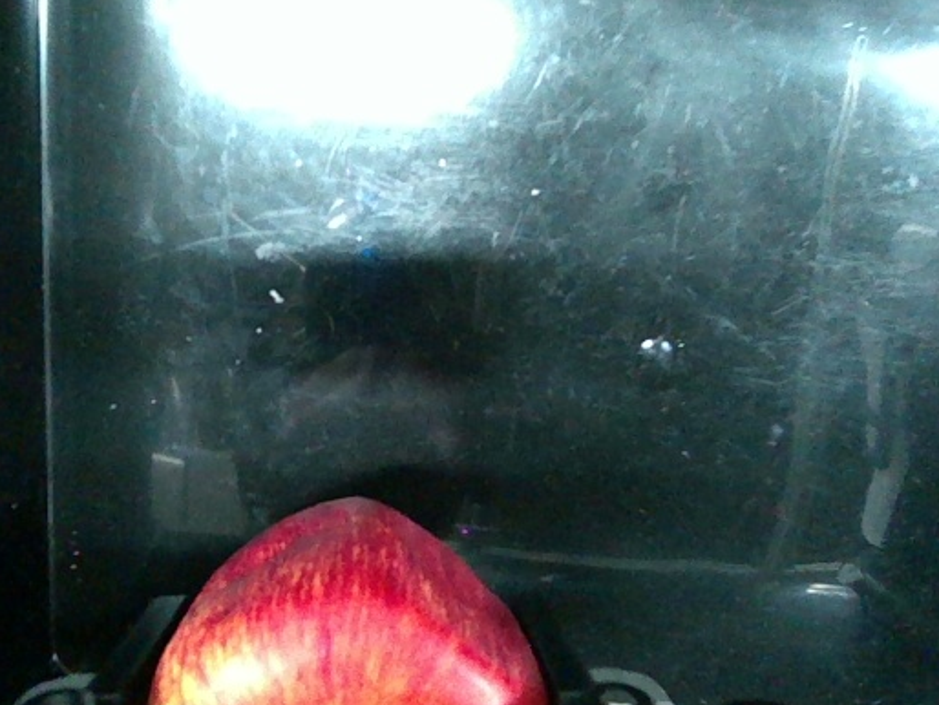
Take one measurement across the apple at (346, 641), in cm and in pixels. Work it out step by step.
Physical size ≈ 6.3 cm
Edges: (170, 641), (527, 641)
Apparent size = 527 - 170 = 357 px
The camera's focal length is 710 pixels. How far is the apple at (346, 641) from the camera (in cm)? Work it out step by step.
Depth = focal length · physical size / apparent size = 710 · 6.3 / 357 = 12.5 cm
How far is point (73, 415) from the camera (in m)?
0.177
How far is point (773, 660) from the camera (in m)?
0.199
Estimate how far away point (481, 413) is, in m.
0.179
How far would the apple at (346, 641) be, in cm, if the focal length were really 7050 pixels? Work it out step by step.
Depth = focal length · physical size / apparent size = 7050 · 6.3 / 357 = 124.4 cm
